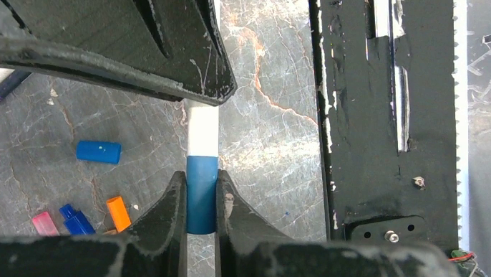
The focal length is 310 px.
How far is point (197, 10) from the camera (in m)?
0.105
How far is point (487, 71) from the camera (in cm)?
26.1
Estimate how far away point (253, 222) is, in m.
0.086
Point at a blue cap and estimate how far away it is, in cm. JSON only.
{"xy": [95, 151], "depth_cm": 23.3}
